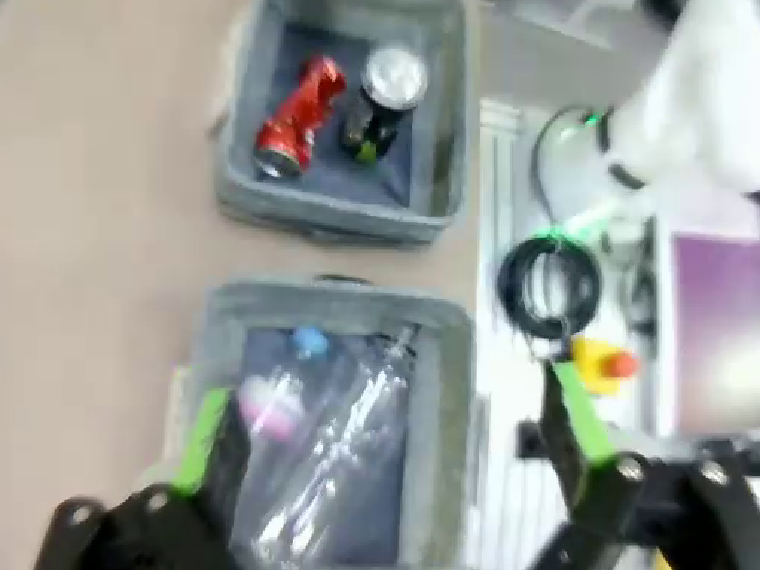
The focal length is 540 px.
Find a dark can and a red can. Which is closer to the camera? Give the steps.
Dark can: at (384, 98), depth ~ 44.3 cm
Red can: at (299, 119), depth ~ 51.1 cm
Compare the depths: 44.3 < 51.1
Closer: dark can
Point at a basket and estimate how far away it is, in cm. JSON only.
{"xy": [342, 218], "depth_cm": 47.6}
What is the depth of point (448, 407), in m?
0.464
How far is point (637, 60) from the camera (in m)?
1.954
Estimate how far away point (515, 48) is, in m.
1.728
